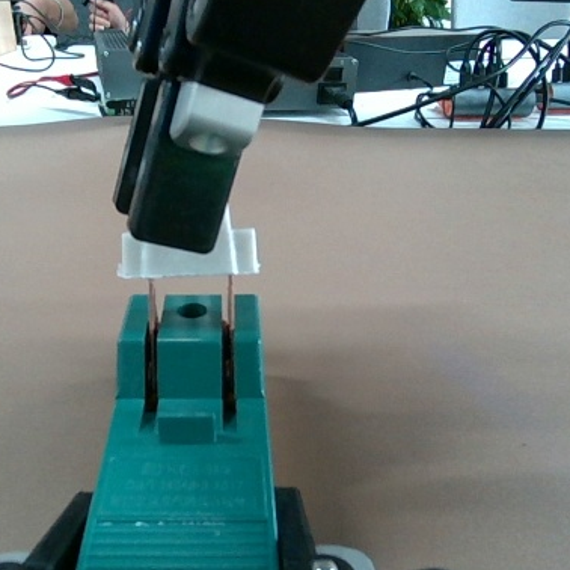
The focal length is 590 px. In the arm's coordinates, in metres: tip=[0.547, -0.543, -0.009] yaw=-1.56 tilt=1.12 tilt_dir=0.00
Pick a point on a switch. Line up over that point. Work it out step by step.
Switch: at (190, 429)
Where the gripper would land: (186, 521)
Error right in the picture ≈ 0.001 m
Error up in the picture ≈ 0.004 m
Picture right, in the arm's axes = (cos(yaw), sin(yaw)) = (cos(-1.56), sin(-1.56)) = (0.011, -1.000)
Picture up, in the arm's axes = (-sin(yaw), cos(yaw)) = (1.000, 0.011)
Move = error right × picture right + error up × picture up = 0.001 × (0.011, -1.000) + 0.004 × (1.000, 0.011) = (0.004, -0.001) m
Goal = tip + move = (0.547, -0.543) + (0.004, -0.001) = (0.551, -0.544) m
Distance to move = √(0.004² + (-0.001)²) = 0.004 m
Lined up to begin with (within 0.02 m)? 0.004 < 0.02, so yes
